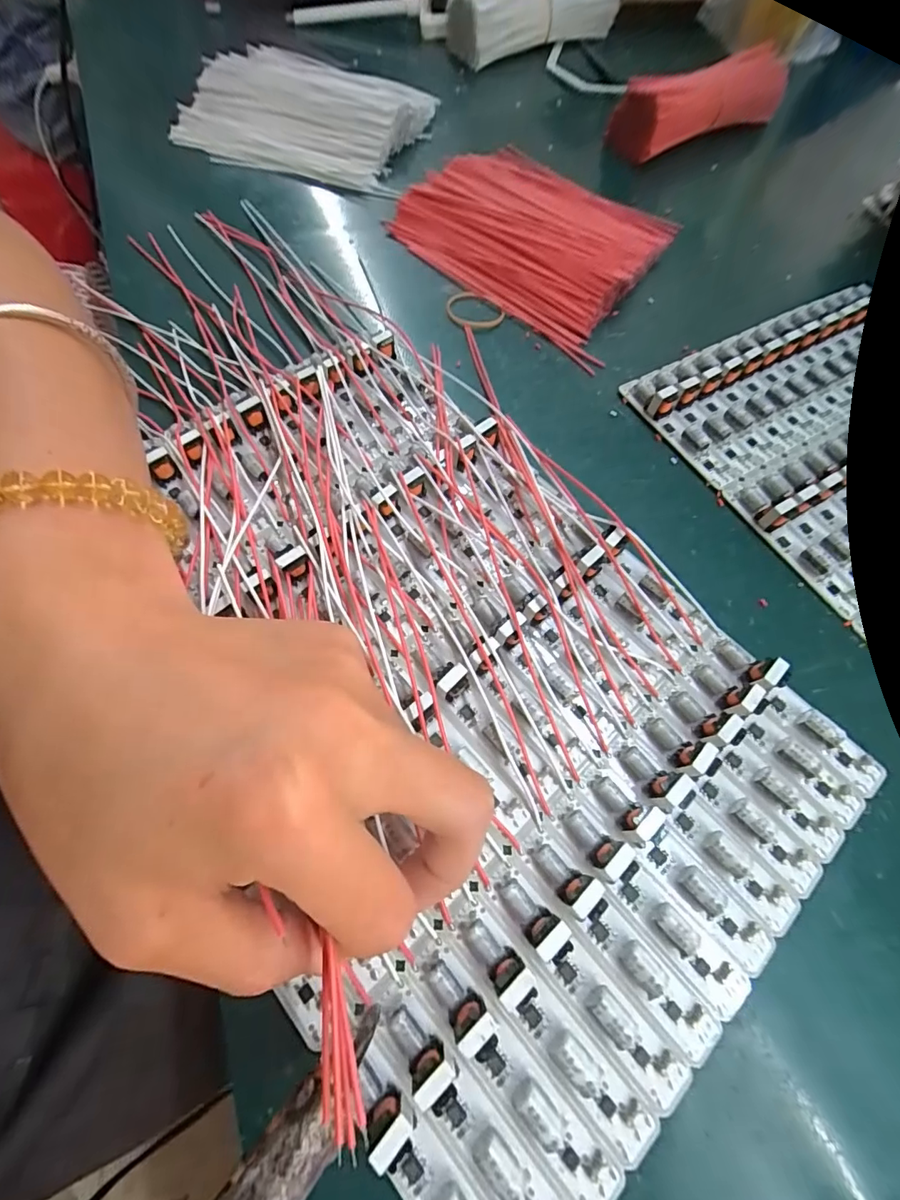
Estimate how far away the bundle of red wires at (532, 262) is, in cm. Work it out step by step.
Edge pixels: (410, 187), (615, 307)
Real span ~ 14.4 cm
Apparent span = sqrt((615 - 410)**2 + (307 - 187)**2) = 238 px
Focal length ~ 480 px
Depth = focal length * real span / apparent span = 480 * 14.4 / 238 = 29.0 cm
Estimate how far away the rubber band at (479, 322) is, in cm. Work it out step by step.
Edge pixels: (448, 297), (494, 329)
Real span ~ 3.1 cm
Apparent span = sqrt((494 - 448)**2 + (329 - 297)**2) = 56 px
Depth = focal length * real span / apparent span = 480 * 3.1 / 56 = 26.6 cm
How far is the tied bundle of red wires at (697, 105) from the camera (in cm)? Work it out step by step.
Edge pixels: (606, 132), (788, 71)
Real span ~ 14.4 cm
Apparent span = sqrt((788 - 606)**2 + (132 - 71)**2) = 192 px
Depth = focal length * real span / apparent span = 480 * 14.4 / 192 = 36.0 cm
